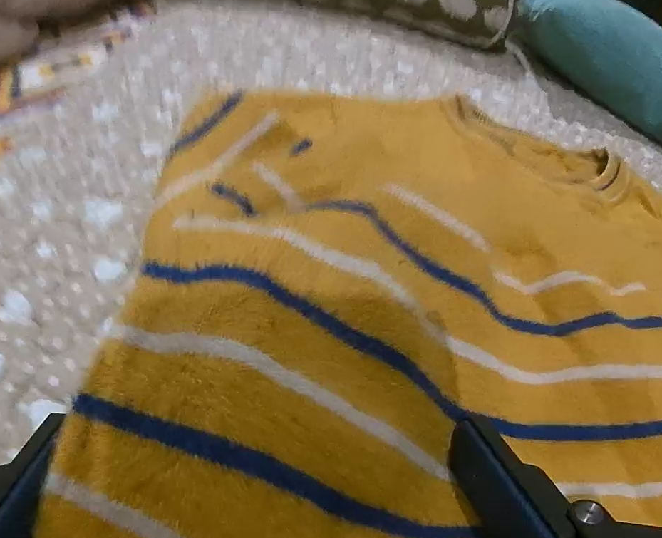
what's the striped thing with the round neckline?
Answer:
a sweater
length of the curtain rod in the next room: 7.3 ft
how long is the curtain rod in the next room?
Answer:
7.3 ft
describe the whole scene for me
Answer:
A mustard-yellow sweater with wavy blue and pale stripes is spread out on a light patterned fabric surface. Two dark gripper fingers reach in from the bottom of the view. Part of a teal cushion-like item and a patterned olive one are visible at the top right, with some multicoloured fabric at the top left.
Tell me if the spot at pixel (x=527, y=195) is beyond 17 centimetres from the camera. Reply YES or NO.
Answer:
YES
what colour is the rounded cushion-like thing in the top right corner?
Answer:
teal
